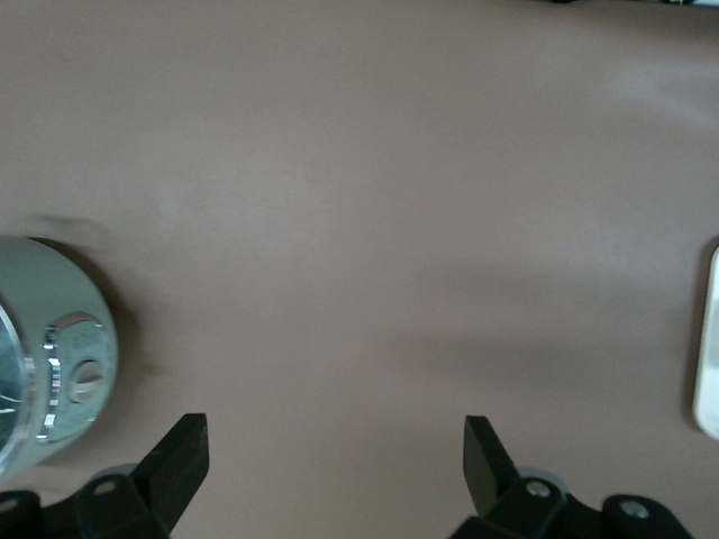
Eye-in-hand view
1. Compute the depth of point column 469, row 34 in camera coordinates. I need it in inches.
About 17.9 inches.
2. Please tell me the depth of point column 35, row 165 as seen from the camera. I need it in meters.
About 0.484 meters.
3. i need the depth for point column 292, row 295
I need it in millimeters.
About 482 millimeters.
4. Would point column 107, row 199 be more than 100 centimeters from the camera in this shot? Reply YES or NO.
NO.
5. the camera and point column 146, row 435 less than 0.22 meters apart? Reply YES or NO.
NO.
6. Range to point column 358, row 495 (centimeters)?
About 49.4 centimeters.
